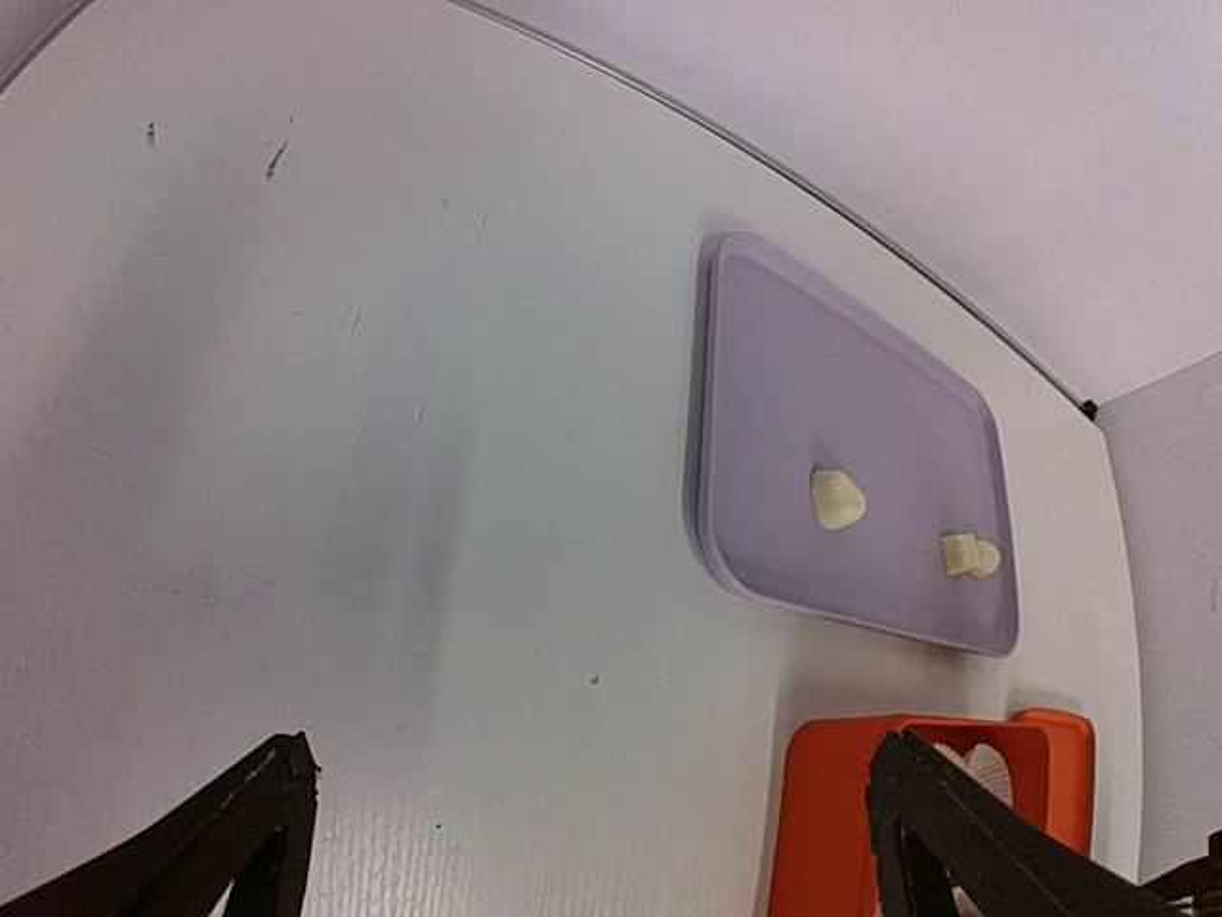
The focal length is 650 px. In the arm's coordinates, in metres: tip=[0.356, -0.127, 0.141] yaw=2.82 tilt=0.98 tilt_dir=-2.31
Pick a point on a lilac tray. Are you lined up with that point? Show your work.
Lilac tray: at (812, 383)
Where the gripper would land if lowered straight down: (387, 743)
Error right in the picture ≈ 0.223 m
Error up in the picture ≈ 0.197 m
Picture right, in the arm's axes = (cos(yaw), sin(yaw)) = (cos(2.82), sin(2.82)) = (-0.949, 0.316)
Picture up, in the arm's axes = (-sin(yaw), cos(yaw)) = (-0.316, -0.949)
Move = error right · picture right + error up · picture up = 0.223 · (-0.949, 0.316) + 0.197 · (-0.316, -0.949) = (-0.274, -0.116) m
New position = tip + move = (0.356, -0.127) + (-0.274, -0.116) = (0.082, -0.243) m
Length of the move = √((-0.274)² + (-0.116)²) = 0.298 m
Lined up (within 0.02 m)? 0.298 ≥ 0.02, so no
